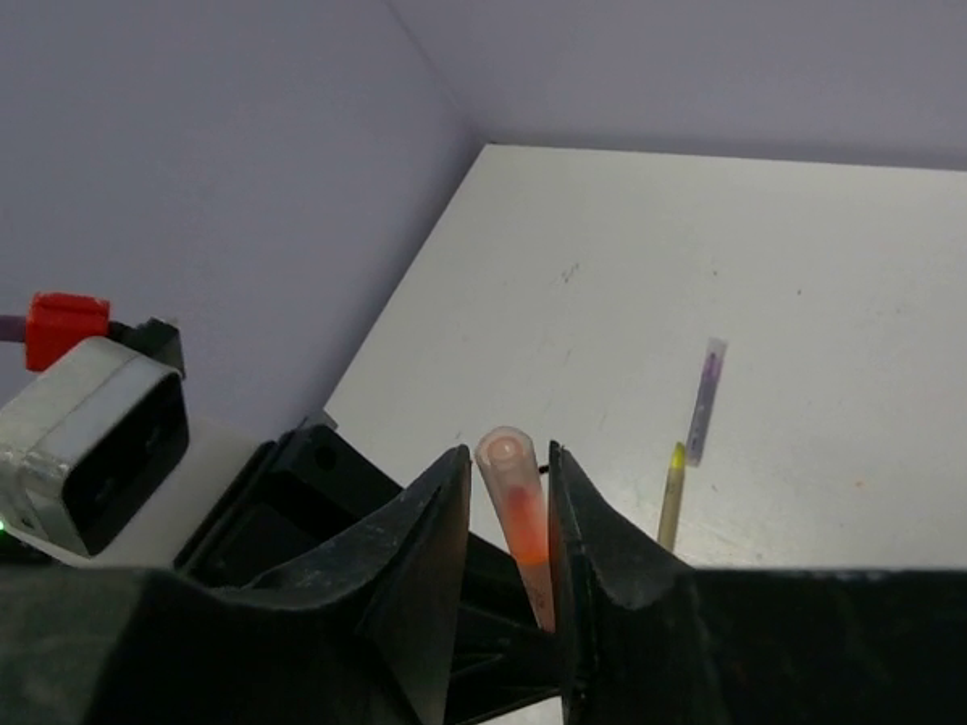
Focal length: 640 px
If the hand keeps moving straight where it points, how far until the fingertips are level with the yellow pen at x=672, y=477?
I'd say 20.5 cm.
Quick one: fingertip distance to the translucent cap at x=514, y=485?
0.6 cm.
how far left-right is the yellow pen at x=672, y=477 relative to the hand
Just about 12.5 cm right.
